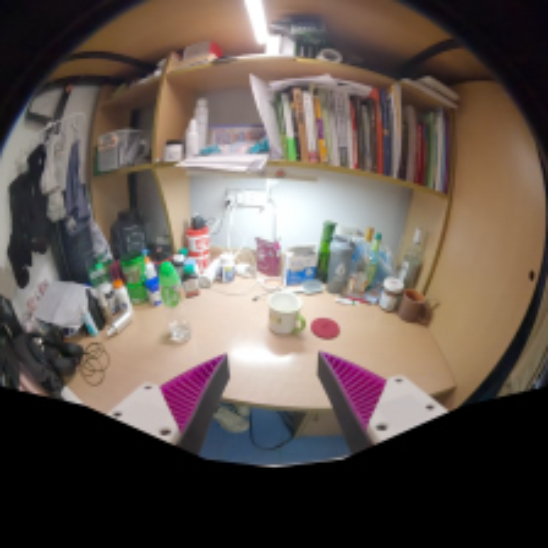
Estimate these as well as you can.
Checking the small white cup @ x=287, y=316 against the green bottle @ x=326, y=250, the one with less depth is the small white cup.
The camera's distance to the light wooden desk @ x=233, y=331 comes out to 60 cm.
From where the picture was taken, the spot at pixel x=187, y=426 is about 7 cm away.
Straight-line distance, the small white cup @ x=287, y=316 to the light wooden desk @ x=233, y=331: 17 cm.
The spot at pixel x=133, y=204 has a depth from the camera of 91 cm.
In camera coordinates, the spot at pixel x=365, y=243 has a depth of 71 cm.
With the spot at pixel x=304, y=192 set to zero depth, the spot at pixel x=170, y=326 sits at -41 cm.
